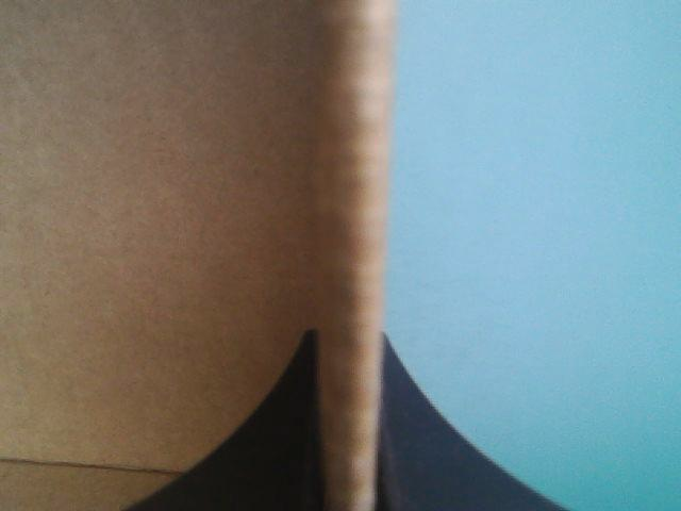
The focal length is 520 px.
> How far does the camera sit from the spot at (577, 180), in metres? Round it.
about 0.33 metres
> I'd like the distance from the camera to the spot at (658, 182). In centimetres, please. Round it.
about 34 centimetres
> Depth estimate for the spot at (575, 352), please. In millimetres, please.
about 326 millimetres
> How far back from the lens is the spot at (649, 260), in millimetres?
about 337 millimetres
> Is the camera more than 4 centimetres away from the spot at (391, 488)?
yes
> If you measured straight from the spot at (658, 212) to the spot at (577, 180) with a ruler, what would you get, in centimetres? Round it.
about 6 centimetres
